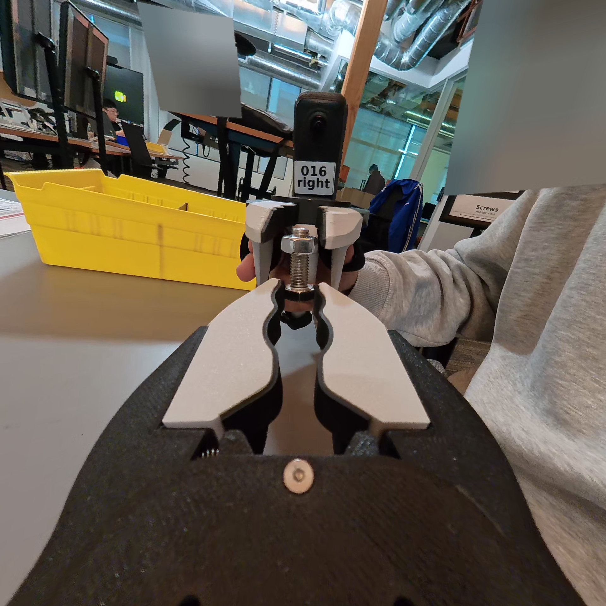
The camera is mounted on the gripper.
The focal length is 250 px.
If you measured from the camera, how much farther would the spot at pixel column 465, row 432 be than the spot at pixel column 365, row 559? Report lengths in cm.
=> 2.1
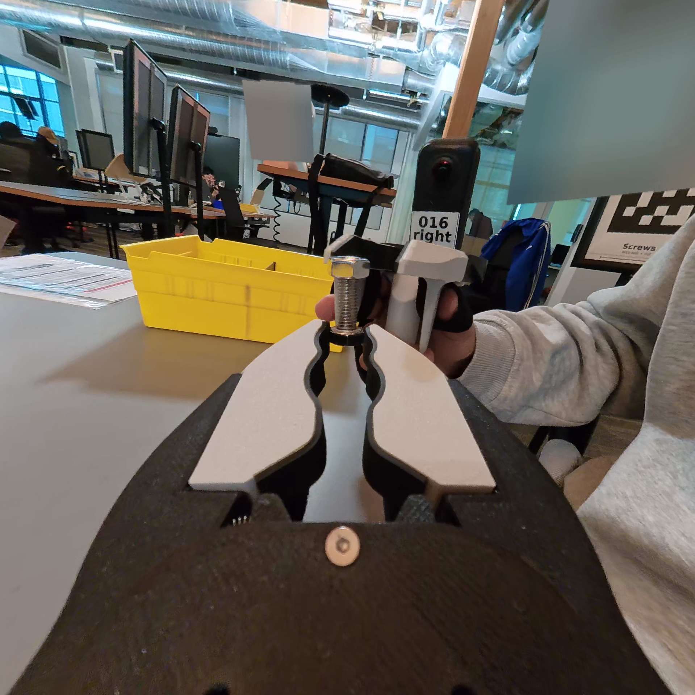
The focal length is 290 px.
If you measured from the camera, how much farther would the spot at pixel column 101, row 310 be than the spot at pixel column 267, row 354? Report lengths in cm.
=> 30.7
